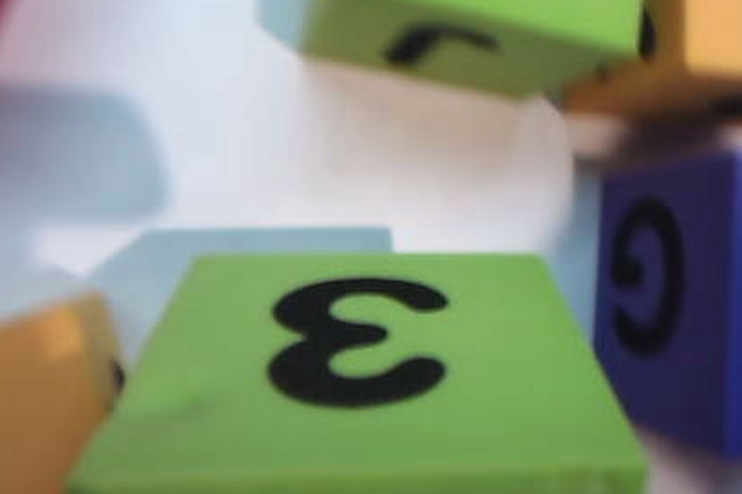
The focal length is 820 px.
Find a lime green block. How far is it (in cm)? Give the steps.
Position in the image: (341, 431)
Edge pixels: (100, 433), (630, 433)
Span in pixels = 630 - 100 = 530 px
Actual span: about 4.9 cm
Distance from the camera = focal length * actual span / span in pixels = 820 * 4.9 / 530 = 7.6 cm
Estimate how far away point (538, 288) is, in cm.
11.0
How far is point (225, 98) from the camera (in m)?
0.16
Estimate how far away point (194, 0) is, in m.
0.16
